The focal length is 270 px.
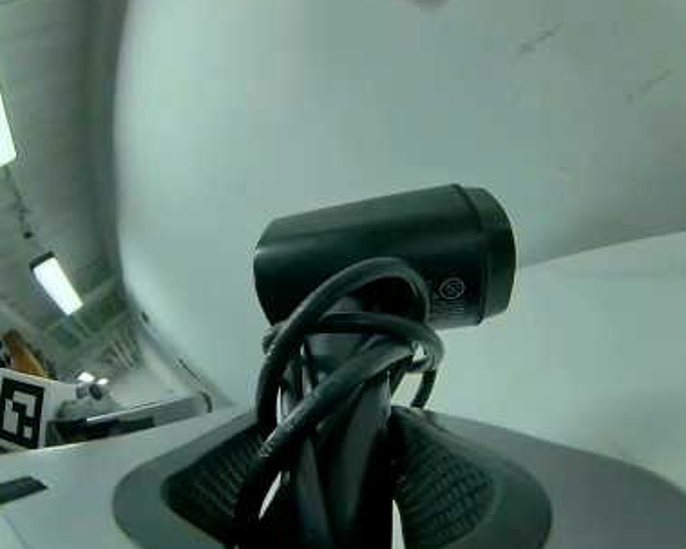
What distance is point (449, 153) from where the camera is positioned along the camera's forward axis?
466mm

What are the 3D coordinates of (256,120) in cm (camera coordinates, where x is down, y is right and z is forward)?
(-40.1, -22.3, 63.7)

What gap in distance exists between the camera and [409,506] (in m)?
0.081

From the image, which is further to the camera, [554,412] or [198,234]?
[198,234]

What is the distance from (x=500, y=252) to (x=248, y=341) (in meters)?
1.515

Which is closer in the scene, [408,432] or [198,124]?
[408,432]

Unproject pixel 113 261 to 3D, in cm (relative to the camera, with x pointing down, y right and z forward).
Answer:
(-14.2, -243.3, 237.5)

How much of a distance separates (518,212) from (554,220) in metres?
0.068

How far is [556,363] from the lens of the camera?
10.96 inches

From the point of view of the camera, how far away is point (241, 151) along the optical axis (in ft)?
2.361

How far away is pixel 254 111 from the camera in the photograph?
62.5 centimetres

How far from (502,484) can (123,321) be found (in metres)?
4.857

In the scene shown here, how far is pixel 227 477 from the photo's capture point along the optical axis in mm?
71

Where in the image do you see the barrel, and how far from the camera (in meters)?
[386, 247], 0.124 meters

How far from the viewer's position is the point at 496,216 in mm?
121

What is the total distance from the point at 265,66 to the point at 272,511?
0.751 metres

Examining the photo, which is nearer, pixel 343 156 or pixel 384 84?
pixel 384 84

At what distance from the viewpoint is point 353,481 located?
0.080m
